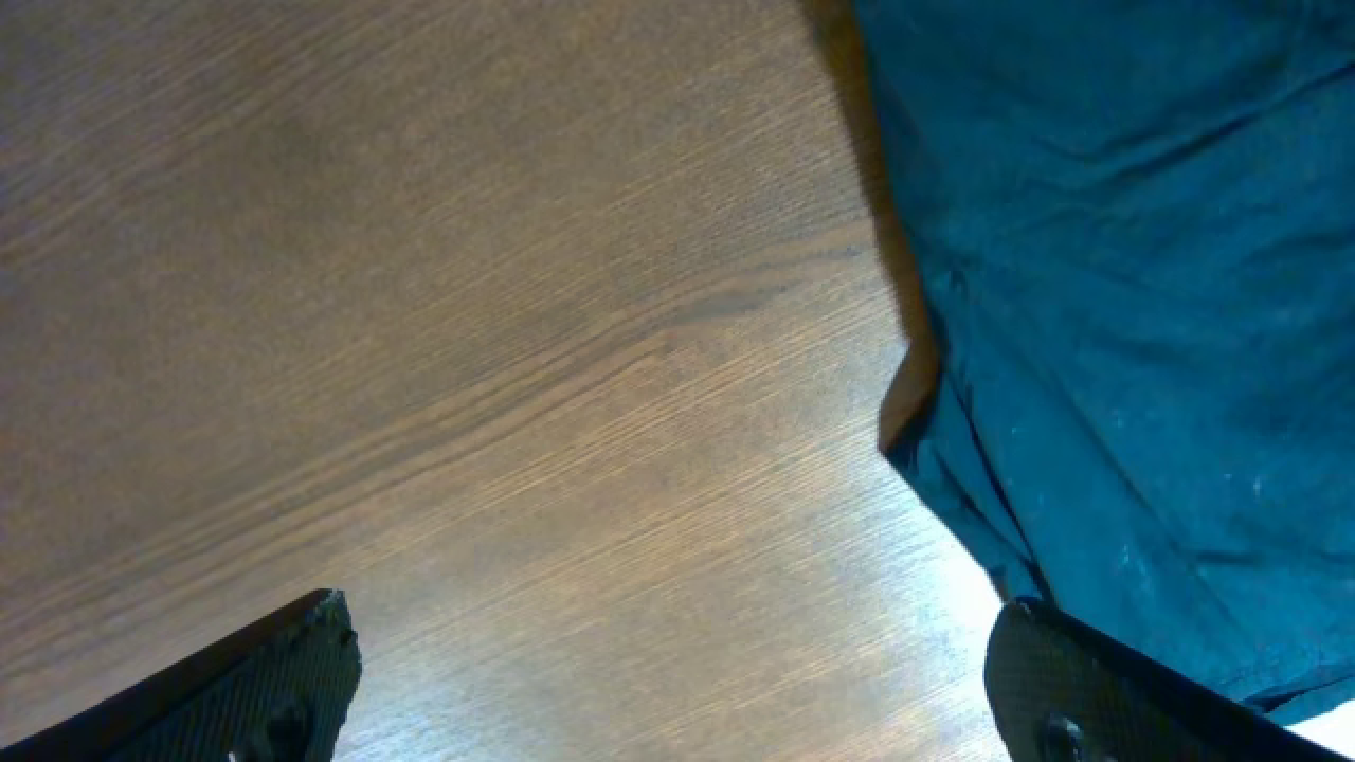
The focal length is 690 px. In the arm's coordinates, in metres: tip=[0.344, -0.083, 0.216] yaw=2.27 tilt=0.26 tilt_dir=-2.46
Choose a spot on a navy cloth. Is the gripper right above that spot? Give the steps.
Navy cloth: pixel (1116, 134)
Spot straight below the gripper: (672, 371)
Offset right in the image ≈ 0.172 m
Offset up in the image ≈ 0.100 m
Image right, in the arm's axes = (cos(yaw), sin(yaw)) = (cos(2.27), sin(2.27)) = (-0.644, 0.765)
Image up, in the arm's axes = (-sin(yaw), cos(yaw)) = (-0.765, -0.644)
Move = offset right × image right + offset up × image up = 0.172 × (-0.644, 0.765) + 0.100 × (-0.765, -0.644) = (-0.187, 0.067) m
Goal = tip + move = (0.344, -0.083) + (-0.187, 0.067) = (0.157, -0.016) m
Length of the move = √((-0.187)² + 0.067²) = 0.199 m
Lined up (within 0.02 m)? 0.199 ≥ 0.02, so no
